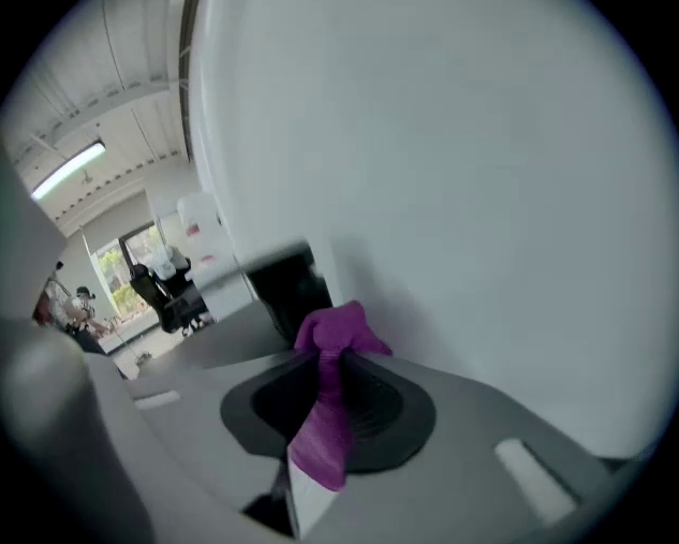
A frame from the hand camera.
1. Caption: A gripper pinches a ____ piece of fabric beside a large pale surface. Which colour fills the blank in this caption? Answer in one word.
Purple
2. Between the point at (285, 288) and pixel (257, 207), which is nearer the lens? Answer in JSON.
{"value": "point at (285, 288)"}
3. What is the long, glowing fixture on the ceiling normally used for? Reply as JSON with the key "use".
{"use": "lighting the room"}
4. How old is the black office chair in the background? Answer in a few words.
Can't tell from the photo
